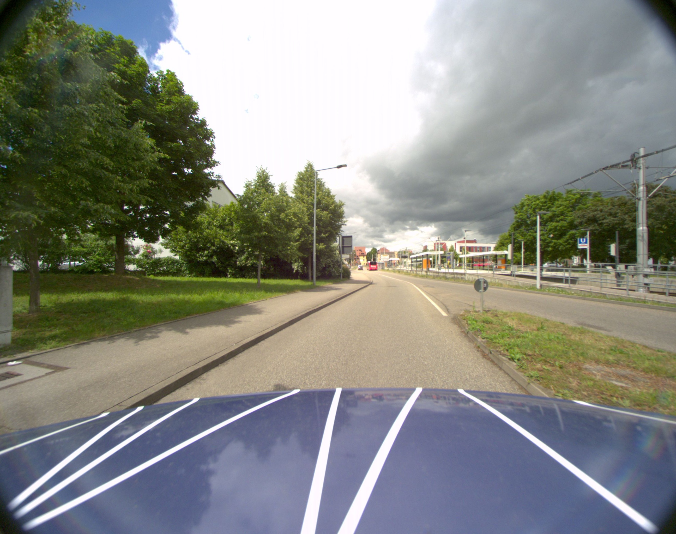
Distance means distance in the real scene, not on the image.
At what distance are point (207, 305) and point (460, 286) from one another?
52.0ft

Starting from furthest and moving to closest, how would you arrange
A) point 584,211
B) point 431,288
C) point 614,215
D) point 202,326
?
point 584,211
point 614,215
point 431,288
point 202,326

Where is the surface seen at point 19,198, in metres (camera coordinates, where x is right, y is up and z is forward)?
(-6.24, 1.39, 4.64)

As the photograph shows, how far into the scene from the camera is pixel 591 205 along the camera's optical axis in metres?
26.8

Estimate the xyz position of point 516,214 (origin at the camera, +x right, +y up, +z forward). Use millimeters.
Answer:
(28855, 8962, 38729)

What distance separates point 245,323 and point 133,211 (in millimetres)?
10014

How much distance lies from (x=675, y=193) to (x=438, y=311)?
1299 inches

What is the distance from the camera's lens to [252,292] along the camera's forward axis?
11789 mm

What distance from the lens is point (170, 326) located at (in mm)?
5957

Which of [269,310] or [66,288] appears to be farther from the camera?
[66,288]

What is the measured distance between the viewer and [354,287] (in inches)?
658

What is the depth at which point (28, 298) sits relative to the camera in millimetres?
5327

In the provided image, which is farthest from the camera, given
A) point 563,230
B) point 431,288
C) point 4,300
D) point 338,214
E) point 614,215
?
point 563,230

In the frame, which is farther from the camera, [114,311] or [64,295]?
[64,295]

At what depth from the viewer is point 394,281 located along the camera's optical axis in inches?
982

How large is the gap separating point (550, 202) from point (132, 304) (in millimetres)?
49359

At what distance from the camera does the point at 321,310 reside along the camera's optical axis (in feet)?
28.9

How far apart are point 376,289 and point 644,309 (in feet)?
37.2

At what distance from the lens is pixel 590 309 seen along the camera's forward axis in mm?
8186

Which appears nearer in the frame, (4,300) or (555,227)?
(4,300)

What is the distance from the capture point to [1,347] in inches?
153

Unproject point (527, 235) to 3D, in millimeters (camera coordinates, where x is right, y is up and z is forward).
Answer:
(29599, 5319, 37225)

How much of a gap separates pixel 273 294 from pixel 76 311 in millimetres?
6706
